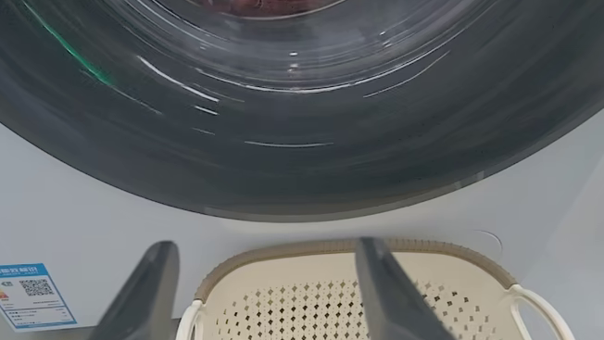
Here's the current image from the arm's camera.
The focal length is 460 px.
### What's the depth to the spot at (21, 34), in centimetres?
about 22.9 centimetres

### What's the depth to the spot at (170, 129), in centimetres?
about 27.6 centimetres

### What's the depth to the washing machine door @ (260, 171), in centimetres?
about 30.2 centimetres

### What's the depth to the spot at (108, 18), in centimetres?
about 26.2 centimetres

